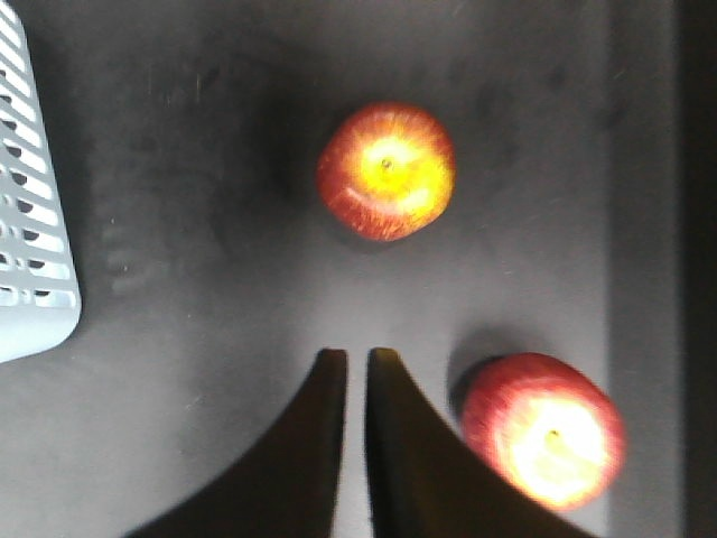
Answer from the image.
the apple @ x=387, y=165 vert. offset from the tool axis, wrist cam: Up by 1.0 centimeters.
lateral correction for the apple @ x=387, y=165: Right.
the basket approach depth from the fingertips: 16.3 centimeters.
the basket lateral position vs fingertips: Left by 16.3 centimeters.
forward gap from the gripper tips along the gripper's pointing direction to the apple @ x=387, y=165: 18.7 centimeters.
